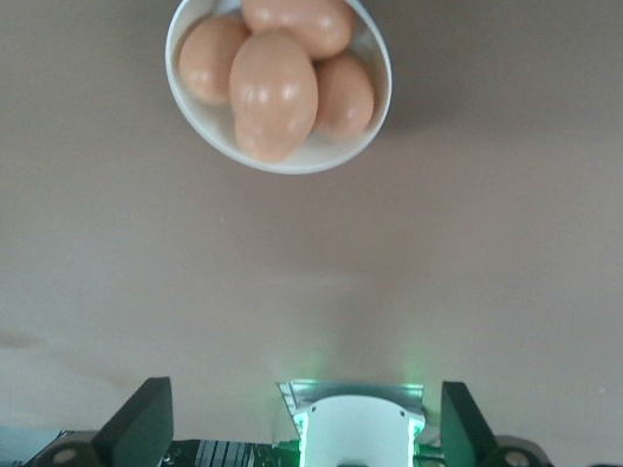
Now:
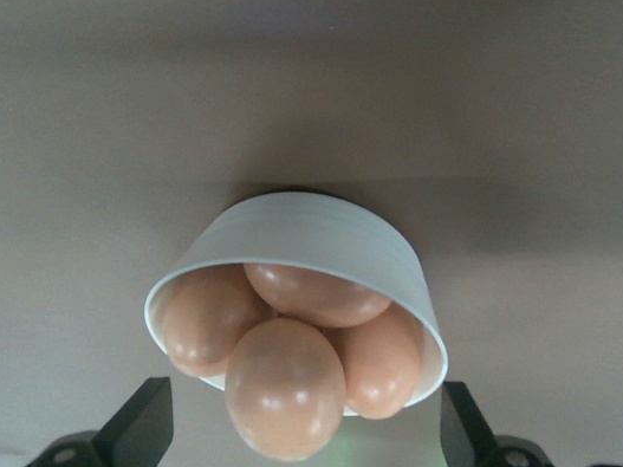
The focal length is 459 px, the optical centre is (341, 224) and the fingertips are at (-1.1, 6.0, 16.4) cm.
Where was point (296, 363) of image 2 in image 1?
[283, 62]
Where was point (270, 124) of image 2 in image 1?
out of view
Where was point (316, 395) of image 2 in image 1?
[296, 97]
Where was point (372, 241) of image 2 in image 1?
out of view
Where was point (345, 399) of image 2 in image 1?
[317, 118]
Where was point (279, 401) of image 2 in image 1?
[267, 95]
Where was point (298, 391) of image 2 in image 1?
[283, 88]
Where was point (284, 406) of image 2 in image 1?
[271, 100]
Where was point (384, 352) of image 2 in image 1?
[349, 84]
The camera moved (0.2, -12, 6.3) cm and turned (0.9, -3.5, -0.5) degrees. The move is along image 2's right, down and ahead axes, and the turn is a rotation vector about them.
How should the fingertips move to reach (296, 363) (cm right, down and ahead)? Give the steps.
Same point in image 1: (283, 62)
Lens distortion: small
Corrected for the turn = (283, 62) rotated by (-0.9, 3.5, 0.5) degrees = (313, 71)
Disparity in y = 71 - 363 = -292 px
Pixels from centre = 71 - 224 = -153 px
Depth = (focal length * move down - pixels from centre * move ahead) / disparity = (459 * (-12) - (-153) * 6.3) / (-292) = (-5508 - (-963.9)) / (-292) = -4544.1 / (-292) = 15.6 cm
Right of the camera = (x - centre x) * depth / focal length = (296 - 341) * 15.6 / 459 = -1.5 cm
Down from the camera = (y - centre y) * depth / focal length = (363 - 224) * 15.6 / 459 = 4.7 cm
Offset = (right, down, depth) - fingertips = (-1.5, 4.7, 15.6) - (-1.1, 6.0, 16.4) = (-0.4, -1.3, -0.8) cm
Between the fingers? maybe
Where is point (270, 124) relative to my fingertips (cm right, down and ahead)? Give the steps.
Same point in image 1: out of view, so can't triangulate
Estimated depth ~ 15.9 cm
Right of the camera = (x - centre x) * depth / focal length = (270 - 341) * 15.9 / 459 = -2.5 cm
Down from the camera = (y - centre y) * depth / focal length = (124 - 224) * 15.9 / 459 = -3.5 cm
Offset = (right, down, depth) - fingertips = (-2.5, -3.5, 15.9) - (-1.1, 6.0, 16.4) = (-1.4, -9.5, -0.5) cm
Between the fingers? no
